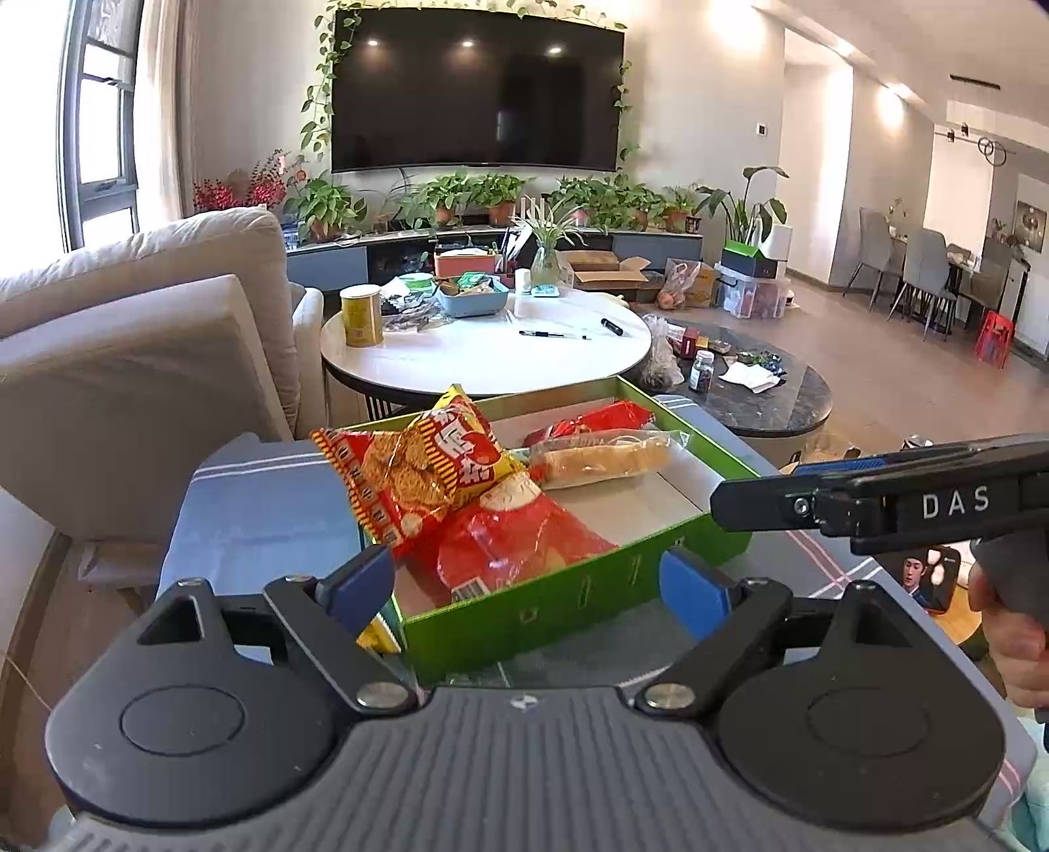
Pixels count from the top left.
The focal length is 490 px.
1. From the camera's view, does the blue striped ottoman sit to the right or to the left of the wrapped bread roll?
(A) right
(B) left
(B)
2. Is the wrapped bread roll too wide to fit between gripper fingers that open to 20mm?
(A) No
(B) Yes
(B)
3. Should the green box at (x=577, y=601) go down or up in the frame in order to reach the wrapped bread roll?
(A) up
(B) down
(A)
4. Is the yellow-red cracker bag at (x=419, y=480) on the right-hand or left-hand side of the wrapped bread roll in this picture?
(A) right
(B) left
(B)
